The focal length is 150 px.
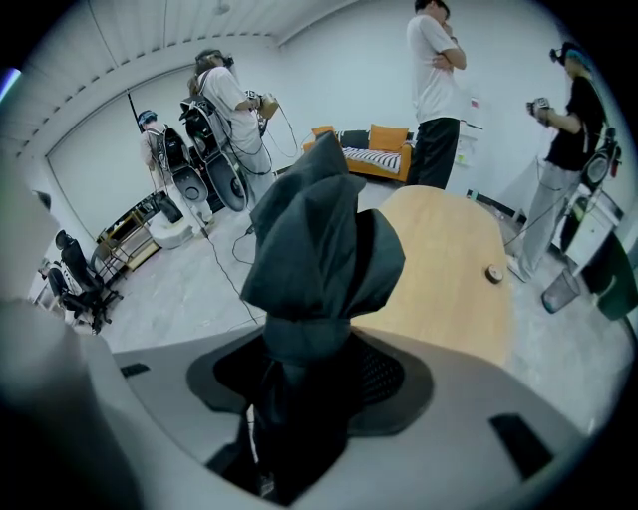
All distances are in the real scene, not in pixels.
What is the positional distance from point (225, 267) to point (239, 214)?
37.79 inches

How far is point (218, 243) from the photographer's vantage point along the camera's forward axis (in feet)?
4.829

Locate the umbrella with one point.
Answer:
[324,250]

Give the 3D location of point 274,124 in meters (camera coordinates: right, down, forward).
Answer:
(-0.662, -2.442, 2.210)

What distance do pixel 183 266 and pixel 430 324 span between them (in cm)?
193.4

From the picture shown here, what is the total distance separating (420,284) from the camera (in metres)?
0.309

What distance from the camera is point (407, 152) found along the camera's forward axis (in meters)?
1.188

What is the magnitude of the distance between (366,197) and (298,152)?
84.23 inches

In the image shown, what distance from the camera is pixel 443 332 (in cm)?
22.6

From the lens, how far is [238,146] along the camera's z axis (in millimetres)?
860

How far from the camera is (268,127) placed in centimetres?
219.6

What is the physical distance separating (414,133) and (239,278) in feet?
8.239

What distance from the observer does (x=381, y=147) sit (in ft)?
5.318

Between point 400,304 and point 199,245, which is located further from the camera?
point 199,245

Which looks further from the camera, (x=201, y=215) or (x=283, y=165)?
(x=283, y=165)

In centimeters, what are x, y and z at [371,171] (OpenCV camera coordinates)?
(72.9, -101.7, 160.1)

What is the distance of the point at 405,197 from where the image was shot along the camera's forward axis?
581mm

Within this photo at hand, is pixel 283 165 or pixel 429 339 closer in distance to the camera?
pixel 429 339
